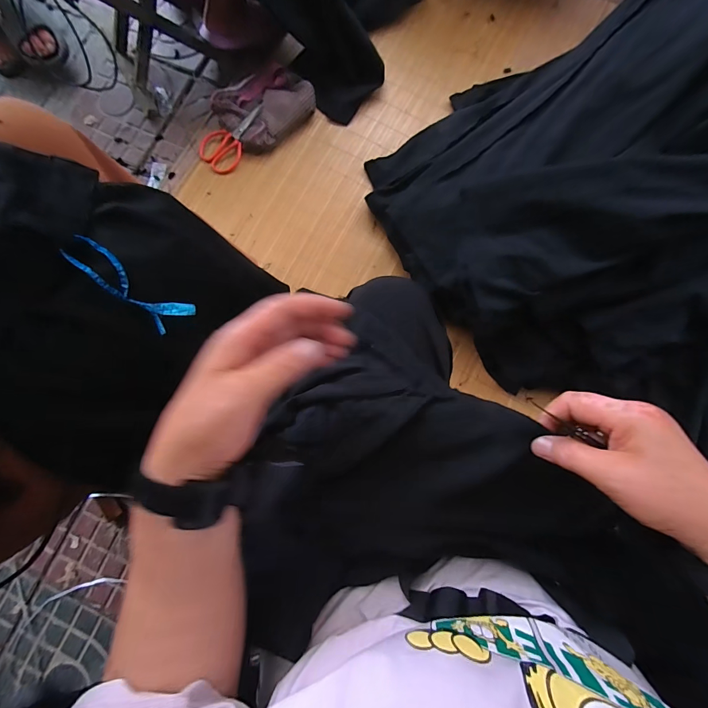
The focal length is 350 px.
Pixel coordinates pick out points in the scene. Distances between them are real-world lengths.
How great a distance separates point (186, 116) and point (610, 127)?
3.237 ft

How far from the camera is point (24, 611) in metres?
0.754

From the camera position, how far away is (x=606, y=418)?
25.0 centimetres

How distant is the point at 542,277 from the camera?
24.75 inches

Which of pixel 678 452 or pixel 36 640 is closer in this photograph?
pixel 678 452

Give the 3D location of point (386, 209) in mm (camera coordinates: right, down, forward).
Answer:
(73, -326, 782)

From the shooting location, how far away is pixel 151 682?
9.06 inches

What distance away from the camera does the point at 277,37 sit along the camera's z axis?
0.967 m

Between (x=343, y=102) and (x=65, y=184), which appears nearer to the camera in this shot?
(x=65, y=184)

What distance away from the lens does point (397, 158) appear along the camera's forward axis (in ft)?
2.830

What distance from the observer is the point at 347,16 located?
816mm

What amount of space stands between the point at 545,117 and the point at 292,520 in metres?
0.786

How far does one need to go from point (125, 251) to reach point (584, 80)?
0.794 meters

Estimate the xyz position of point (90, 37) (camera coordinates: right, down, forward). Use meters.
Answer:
(-0.744, -0.895, 0.984)

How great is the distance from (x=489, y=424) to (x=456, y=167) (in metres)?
0.633

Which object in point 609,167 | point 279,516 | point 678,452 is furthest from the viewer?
point 609,167

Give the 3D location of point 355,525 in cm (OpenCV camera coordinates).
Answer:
(0.1, 15.3, 31.1)

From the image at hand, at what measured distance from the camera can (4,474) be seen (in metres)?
0.353

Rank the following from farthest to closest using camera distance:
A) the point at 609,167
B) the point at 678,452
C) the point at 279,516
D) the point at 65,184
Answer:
the point at 609,167 → the point at 65,184 → the point at 279,516 → the point at 678,452

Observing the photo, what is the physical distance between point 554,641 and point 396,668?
108 mm

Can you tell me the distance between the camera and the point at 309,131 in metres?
0.921

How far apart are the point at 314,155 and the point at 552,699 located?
3.381 feet

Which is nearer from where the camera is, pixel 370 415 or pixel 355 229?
pixel 370 415
